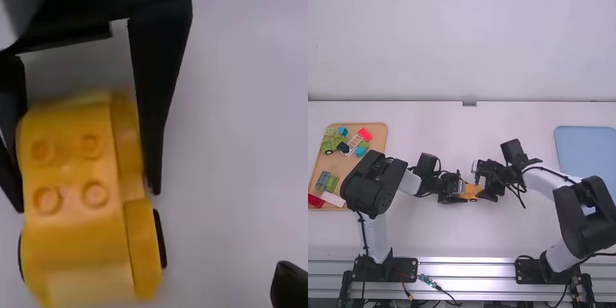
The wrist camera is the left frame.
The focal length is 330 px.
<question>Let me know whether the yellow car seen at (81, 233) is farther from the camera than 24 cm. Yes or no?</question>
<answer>No.</answer>
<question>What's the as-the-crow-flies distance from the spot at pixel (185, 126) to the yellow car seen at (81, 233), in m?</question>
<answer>0.091 m.</answer>
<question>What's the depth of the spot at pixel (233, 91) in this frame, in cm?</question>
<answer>18.4 cm.</answer>
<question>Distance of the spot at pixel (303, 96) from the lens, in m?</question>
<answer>0.184 m.</answer>
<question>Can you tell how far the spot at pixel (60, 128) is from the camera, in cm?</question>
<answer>11.3 cm.</answer>
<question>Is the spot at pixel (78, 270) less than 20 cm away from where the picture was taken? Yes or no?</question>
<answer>Yes.</answer>
